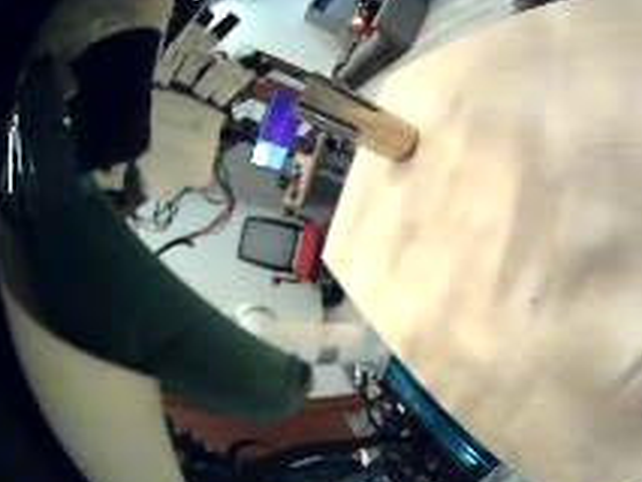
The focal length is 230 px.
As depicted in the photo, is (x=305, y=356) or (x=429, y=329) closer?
(x=429, y=329)

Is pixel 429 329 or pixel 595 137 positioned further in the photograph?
pixel 429 329

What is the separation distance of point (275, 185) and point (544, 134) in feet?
8.878

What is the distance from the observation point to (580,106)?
12.6cm

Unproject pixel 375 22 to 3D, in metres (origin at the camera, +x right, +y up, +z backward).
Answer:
(0.406, 2.536, -1.881)

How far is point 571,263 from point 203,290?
2.212 meters

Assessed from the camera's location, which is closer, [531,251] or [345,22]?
[531,251]

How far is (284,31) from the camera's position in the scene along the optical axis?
10.350 ft

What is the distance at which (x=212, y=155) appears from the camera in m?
0.223

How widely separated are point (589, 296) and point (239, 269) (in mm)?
2365

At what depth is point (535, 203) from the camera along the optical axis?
19.5 centimetres

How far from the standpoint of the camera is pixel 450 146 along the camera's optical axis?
14.12 inches

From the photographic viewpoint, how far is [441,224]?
35.1 cm

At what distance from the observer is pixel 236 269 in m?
2.215

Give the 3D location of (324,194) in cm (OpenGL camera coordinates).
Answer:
(2.2, 56.6, -278.4)

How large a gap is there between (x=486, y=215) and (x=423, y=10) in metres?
3.363

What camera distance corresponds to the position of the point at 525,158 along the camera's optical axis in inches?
8.26

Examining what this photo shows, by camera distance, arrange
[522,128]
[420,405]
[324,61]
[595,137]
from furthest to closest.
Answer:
[324,61] → [420,405] → [522,128] → [595,137]

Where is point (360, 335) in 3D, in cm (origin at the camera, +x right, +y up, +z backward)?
(7.9, -22.0, -50.4)

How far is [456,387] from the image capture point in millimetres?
260

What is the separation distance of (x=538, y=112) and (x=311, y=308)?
7.963 ft

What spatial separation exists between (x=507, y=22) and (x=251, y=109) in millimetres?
3842

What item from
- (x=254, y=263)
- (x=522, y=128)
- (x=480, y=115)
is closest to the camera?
(x=522, y=128)
